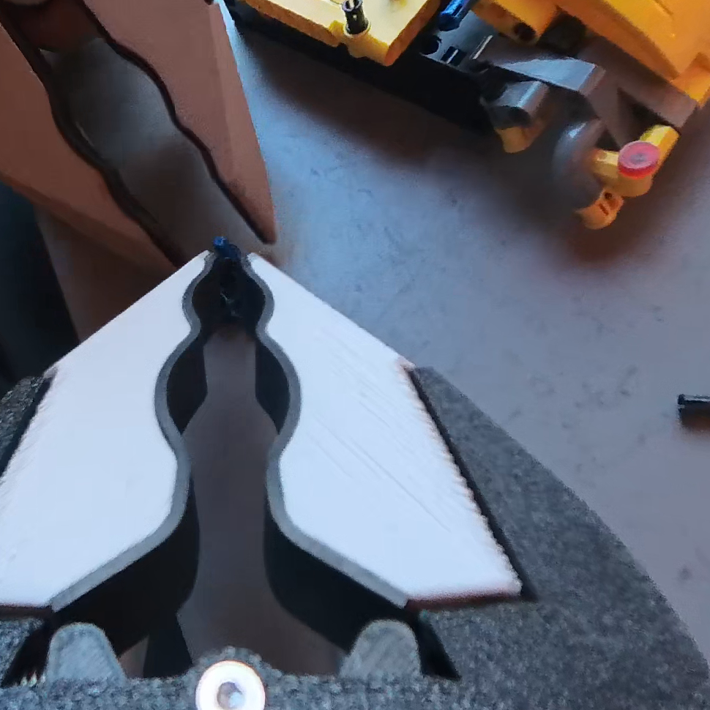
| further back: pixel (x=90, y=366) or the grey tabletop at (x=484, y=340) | grey tabletop at (x=484, y=340) |
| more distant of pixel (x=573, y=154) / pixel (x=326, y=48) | pixel (x=326, y=48) |
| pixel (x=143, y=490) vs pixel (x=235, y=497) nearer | pixel (x=143, y=490) |
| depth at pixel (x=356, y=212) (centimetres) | 17.7 |
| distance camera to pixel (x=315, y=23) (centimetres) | 16.2 |
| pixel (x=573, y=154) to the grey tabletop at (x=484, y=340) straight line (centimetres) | 4.8 |
